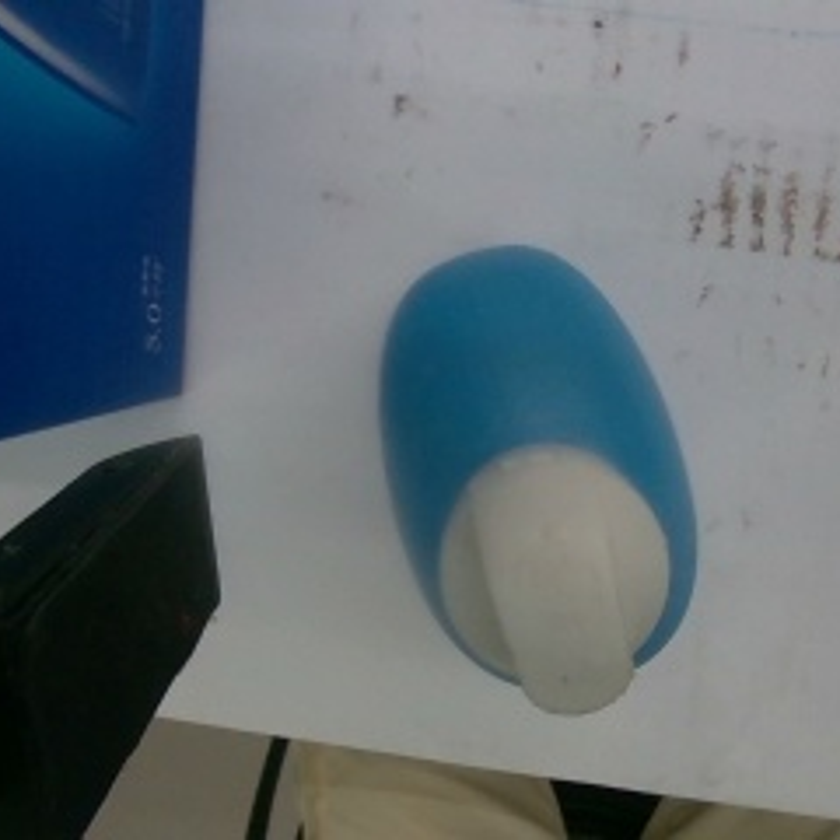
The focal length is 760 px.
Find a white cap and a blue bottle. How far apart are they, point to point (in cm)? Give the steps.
White cap: at (554, 540), depth ≈ 9.9 cm
Blue bottle: at (537, 481), depth ≈ 10.6 cm
Gap across the image ≈ 0.7 cm
Depth gap = 10.6 - 9.9 = 0.7 cm
Straight-line distance = √(gap across the image² + depth gap²) = √(0.7² + 0.7²) = 1.0 cm
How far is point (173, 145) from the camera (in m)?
0.263
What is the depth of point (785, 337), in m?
0.283
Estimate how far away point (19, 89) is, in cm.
18.1
